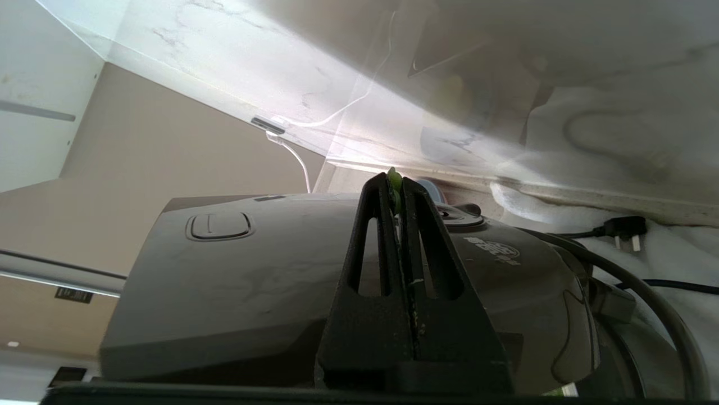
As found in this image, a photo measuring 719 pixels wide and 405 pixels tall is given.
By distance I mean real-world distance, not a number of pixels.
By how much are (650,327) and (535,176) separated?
8.87 inches

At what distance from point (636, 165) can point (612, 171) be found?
36 mm

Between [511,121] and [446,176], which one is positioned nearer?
[511,121]

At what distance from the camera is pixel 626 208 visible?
1.257ft

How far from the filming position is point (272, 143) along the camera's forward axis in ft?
3.626

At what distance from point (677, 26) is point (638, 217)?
28.8cm

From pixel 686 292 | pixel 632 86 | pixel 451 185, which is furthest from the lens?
pixel 451 185

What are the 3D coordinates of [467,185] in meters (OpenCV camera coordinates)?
(0.178, -0.028, 0.610)

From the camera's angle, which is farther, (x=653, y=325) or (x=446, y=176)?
(x=446, y=176)

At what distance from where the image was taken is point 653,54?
0.564 ft

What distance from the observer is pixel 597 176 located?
36.4 centimetres

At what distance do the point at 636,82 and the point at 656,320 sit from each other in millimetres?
185

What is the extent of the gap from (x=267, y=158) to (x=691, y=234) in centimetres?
98.5

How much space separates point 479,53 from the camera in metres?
0.225

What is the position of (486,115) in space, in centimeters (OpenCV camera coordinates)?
(11.1, -7.8, 32.3)

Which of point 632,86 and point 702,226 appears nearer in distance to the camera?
point 632,86

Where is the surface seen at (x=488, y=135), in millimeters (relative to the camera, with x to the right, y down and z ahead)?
(132, -69, 376)

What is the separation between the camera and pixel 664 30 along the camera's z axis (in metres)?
0.156

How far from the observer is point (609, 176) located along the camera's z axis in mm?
351

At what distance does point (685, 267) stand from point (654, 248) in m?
0.032

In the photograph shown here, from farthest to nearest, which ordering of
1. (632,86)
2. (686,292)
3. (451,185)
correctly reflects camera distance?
(451,185)
(686,292)
(632,86)

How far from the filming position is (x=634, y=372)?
0.765 ft

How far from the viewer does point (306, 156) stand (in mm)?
1128
